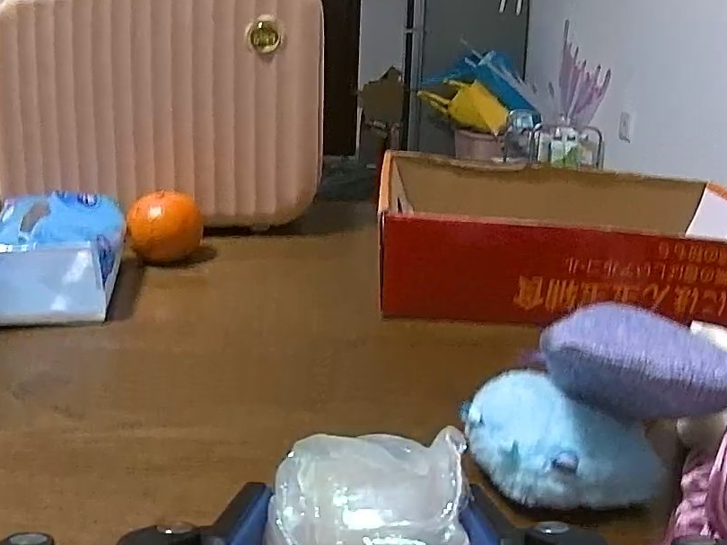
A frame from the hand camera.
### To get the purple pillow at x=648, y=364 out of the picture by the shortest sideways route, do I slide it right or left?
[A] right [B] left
[A] right

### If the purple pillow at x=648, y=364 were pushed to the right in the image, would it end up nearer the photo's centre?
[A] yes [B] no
[B] no

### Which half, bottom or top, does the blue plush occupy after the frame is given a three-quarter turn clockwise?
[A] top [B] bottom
[A] top

